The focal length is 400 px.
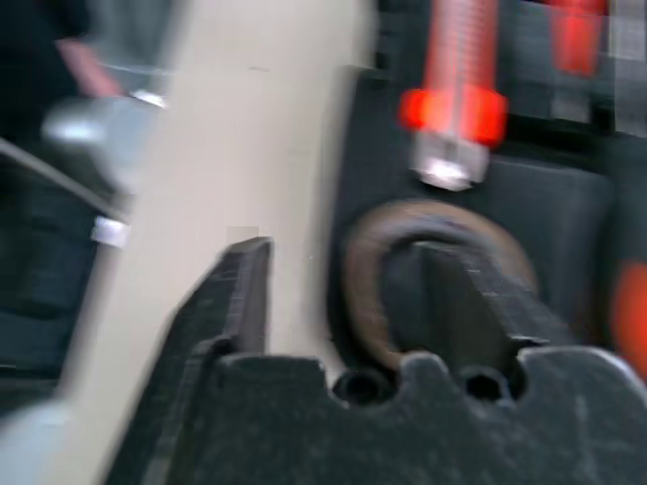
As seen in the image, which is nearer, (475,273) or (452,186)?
(475,273)

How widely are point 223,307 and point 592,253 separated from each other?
109 mm

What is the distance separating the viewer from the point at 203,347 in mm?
66

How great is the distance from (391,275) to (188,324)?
66 millimetres

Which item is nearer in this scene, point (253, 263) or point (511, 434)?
point (511, 434)

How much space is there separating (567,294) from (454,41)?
3.73 inches

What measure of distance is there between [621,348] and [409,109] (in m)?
0.09

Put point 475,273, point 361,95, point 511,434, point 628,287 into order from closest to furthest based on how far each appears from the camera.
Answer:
point 511,434 → point 475,273 → point 628,287 → point 361,95

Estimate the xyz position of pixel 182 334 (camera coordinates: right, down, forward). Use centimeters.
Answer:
(-2.3, 1.6, 6.7)

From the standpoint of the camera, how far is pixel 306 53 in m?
0.18

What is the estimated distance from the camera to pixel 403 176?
12.7 cm

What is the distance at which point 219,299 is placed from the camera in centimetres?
7.1

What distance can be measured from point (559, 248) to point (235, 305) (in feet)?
0.32

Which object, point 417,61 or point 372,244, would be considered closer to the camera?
point 372,244

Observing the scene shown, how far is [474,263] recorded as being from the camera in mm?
86

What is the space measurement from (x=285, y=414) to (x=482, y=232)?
0.09 metres

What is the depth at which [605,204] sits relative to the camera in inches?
4.77

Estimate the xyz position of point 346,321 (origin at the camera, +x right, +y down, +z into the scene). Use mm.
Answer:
(8, 23, 113)

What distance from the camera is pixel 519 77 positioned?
0.14 metres

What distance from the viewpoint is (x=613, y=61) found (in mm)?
142

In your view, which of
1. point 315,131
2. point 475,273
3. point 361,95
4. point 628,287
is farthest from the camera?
point 315,131

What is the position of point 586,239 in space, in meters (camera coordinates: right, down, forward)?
(0.079, 0.000, 0.117)

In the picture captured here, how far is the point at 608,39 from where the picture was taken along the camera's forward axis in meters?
0.15
